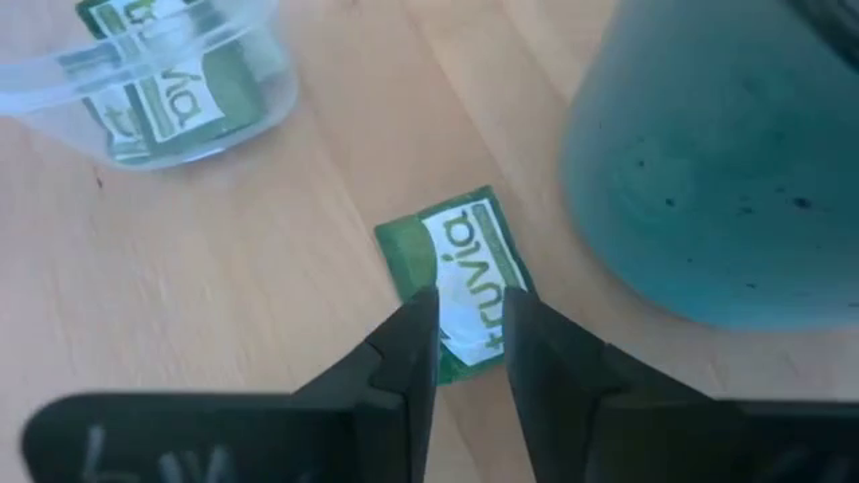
Prompt: Right or left? Which way must the teal mug at pixel (726, 160) be moved for it to appear horizontally centred in the photo?
Response: left

Prompt: On screen, must the packet at pixel (469, 334) move down or up to reach the teal mug at pixel (726, 160)?
Response: up

Prompt: When the teal mug at pixel (726, 160) is moved to the packet at pixel (469, 334), does it go right or left in the photo?
Response: left

Prompt: Seen from the camera, does the teal mug at pixel (726, 160) appear closer or farther than the packet at pixel (469, 334)?
Response: closer

